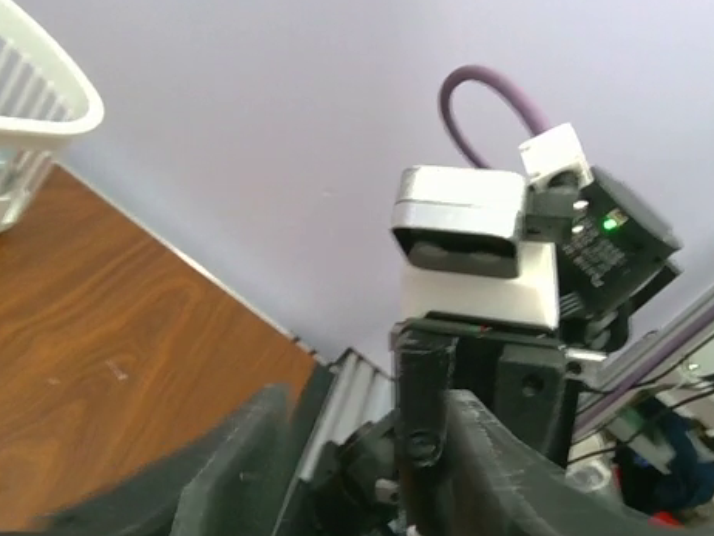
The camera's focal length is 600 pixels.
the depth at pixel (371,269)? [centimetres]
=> ~81.0cm
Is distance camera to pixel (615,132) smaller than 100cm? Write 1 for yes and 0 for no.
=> 1
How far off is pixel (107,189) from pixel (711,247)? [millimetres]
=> ~767mm
